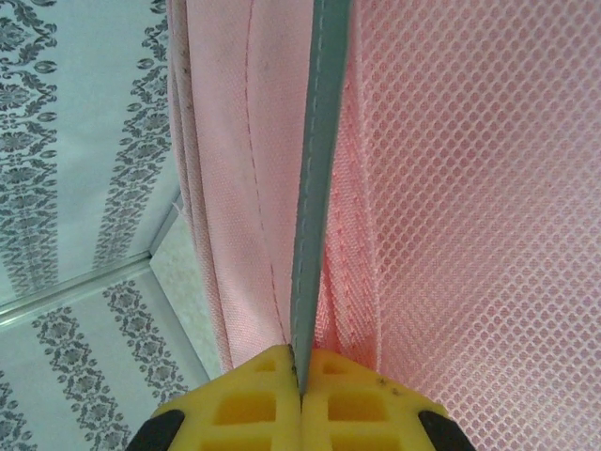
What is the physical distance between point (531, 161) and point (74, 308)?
86.7 cm

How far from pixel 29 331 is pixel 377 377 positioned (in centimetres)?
84.2

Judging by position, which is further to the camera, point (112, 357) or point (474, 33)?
point (112, 357)

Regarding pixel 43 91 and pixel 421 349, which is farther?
pixel 43 91

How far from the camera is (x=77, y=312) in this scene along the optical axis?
2.475ft

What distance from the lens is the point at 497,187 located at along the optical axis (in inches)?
3.33

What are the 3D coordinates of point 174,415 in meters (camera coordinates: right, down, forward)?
(-0.021, 0.031, 0.062)

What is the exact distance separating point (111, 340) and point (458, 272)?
835 mm

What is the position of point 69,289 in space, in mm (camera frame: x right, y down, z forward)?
(-472, 123, 746)

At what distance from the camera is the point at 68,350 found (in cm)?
72.2

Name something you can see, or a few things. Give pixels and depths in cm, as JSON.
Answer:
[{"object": "student bag", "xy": [470, 188], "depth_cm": 8.6}]

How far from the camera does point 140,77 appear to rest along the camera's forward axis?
13.09 inches

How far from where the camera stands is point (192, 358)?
829mm

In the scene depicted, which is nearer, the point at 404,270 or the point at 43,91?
the point at 404,270

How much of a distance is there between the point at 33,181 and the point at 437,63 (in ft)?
1.456

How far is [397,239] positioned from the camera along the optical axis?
0.301 ft

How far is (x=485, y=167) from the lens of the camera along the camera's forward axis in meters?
0.083

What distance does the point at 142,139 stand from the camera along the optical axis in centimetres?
42.5
